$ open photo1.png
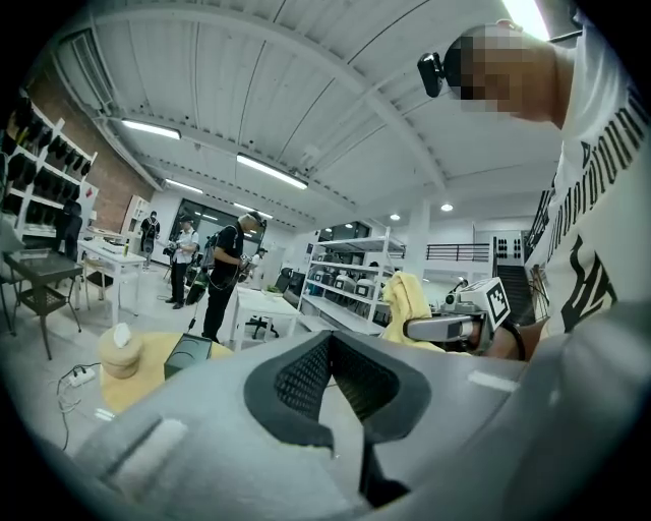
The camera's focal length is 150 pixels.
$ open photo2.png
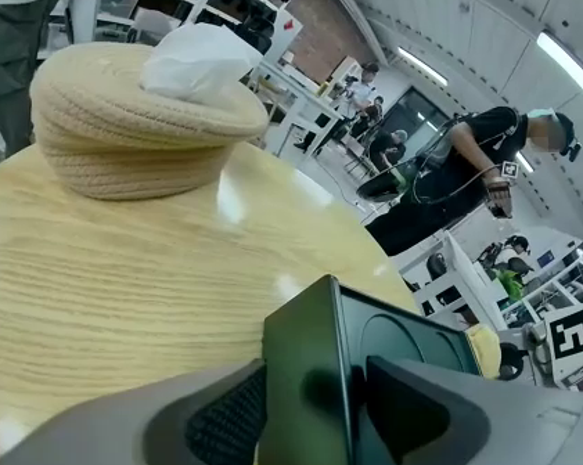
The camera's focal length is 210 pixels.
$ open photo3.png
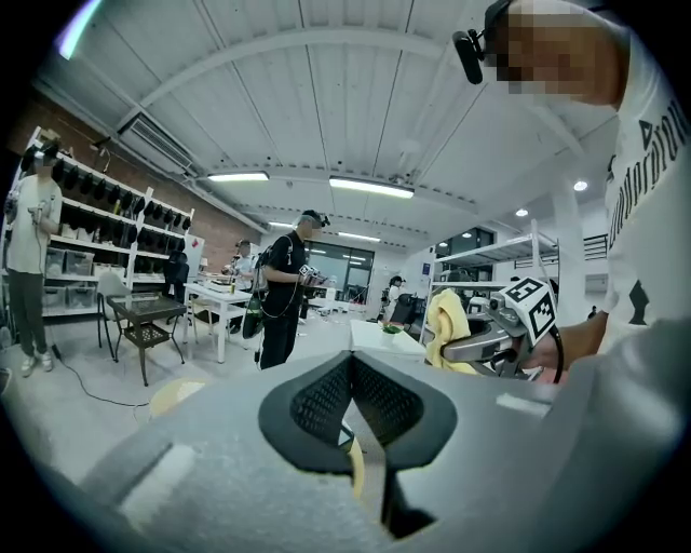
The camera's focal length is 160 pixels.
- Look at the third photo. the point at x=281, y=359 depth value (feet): 4
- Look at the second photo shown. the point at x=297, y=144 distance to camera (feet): 10
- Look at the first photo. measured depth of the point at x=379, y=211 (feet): 10
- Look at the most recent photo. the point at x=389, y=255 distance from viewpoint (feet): 17
